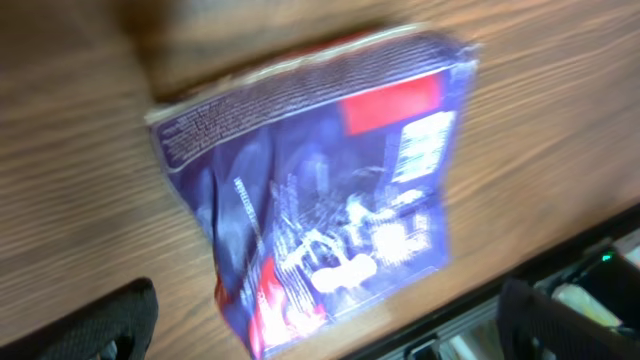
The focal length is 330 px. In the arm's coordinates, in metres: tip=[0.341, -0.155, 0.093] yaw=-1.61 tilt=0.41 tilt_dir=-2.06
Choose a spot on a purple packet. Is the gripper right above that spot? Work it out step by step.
Purple packet: at (305, 149)
Going straight down, the gripper lands at: (279, 205)
Error right in the image ≈ 0.012 m
Error up in the image ≈ 0.022 m
Image right, in the arm's axes = (cos(yaw), sin(yaw)) = (cos(-1.61), sin(-1.61)) = (-0.039, -0.999)
Image up, in the arm's axes = (-sin(yaw), cos(yaw)) = (0.999, -0.039)
Move = error right × image right + error up × image up = 0.012 × (-0.039, -0.999) + 0.022 × (0.999, -0.039) = (0.022, -0.013) m
New position = tip + move = (0.341, -0.155) + (0.022, -0.013) = (0.363, -0.168) m
Length of the move = √(0.022² + (-0.013)²) = 0.026 m
Lined up (within 0.02 m)? 0.026 ≥ 0.02, so no
